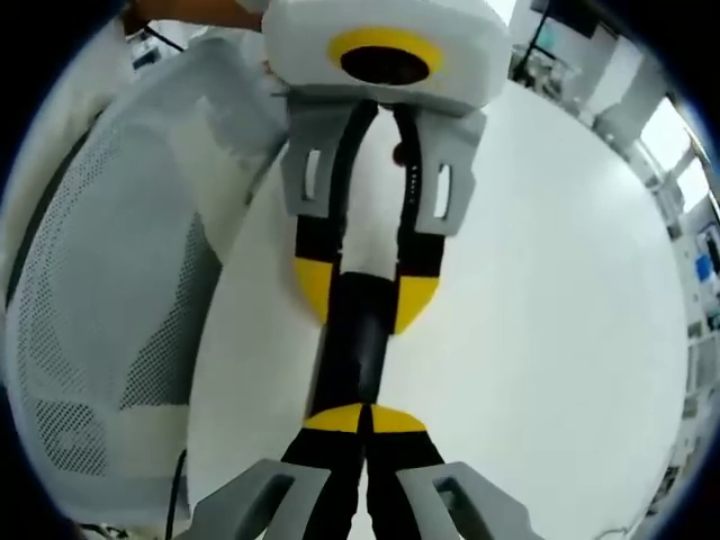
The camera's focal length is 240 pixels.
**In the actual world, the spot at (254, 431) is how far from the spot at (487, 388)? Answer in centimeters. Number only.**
17.9

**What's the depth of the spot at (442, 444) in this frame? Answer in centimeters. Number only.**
14.1

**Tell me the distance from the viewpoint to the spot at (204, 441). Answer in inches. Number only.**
5.2

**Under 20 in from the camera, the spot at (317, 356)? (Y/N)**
Y.

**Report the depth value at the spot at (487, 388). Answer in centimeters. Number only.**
15.4

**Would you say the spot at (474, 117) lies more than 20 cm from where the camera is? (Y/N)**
N.

